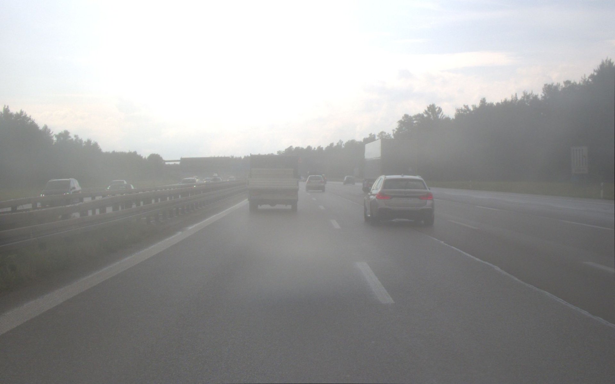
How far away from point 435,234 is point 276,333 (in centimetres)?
2031

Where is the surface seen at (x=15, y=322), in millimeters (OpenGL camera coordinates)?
(-2873, -1324, -10865)

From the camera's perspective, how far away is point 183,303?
12542 mm

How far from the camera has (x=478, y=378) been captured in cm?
798

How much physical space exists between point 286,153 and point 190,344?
35363mm

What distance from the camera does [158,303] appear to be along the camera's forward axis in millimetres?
12634

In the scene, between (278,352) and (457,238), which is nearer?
(278,352)

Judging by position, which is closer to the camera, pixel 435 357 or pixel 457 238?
pixel 435 357

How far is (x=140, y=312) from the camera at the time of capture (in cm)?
1182

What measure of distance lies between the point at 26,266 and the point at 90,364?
21.2 ft

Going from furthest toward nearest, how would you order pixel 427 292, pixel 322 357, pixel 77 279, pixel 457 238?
1. pixel 457 238
2. pixel 77 279
3. pixel 427 292
4. pixel 322 357

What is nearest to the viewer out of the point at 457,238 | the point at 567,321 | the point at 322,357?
the point at 322,357

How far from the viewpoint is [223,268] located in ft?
56.5

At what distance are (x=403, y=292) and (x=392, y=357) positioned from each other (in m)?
5.12

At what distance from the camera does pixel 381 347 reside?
31.1ft

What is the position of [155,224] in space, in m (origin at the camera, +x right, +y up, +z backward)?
(-3.79, -0.90, -27.63)

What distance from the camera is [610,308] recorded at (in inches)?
490

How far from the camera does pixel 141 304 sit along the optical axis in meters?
12.4

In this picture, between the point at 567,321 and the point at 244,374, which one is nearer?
the point at 244,374

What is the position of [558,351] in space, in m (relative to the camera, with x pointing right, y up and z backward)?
(2.16, -1.38, -9.34)

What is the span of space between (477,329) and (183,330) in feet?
9.30

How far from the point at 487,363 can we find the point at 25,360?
3.68m

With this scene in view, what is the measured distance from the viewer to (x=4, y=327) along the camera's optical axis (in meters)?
10.6
